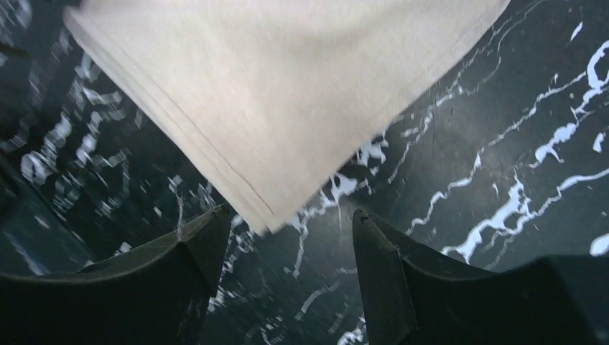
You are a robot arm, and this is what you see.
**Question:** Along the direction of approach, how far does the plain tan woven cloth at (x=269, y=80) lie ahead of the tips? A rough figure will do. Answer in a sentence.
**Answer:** The approach depth from the fingertips to the plain tan woven cloth at (x=269, y=80) is about 12 cm.

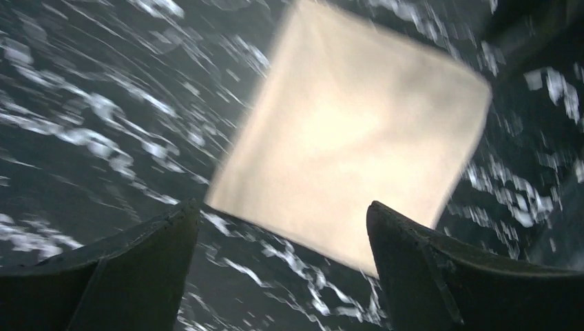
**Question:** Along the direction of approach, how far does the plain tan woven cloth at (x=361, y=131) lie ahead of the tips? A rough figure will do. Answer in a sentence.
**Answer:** The approach depth from the fingertips to the plain tan woven cloth at (x=361, y=131) is about 17 cm.

